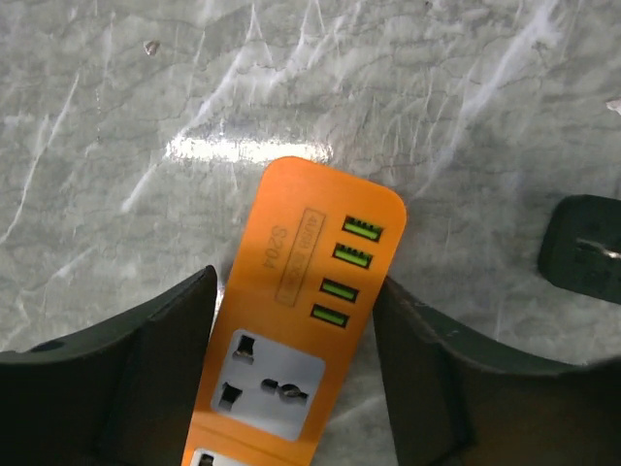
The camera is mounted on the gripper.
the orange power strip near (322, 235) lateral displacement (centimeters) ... right: 1
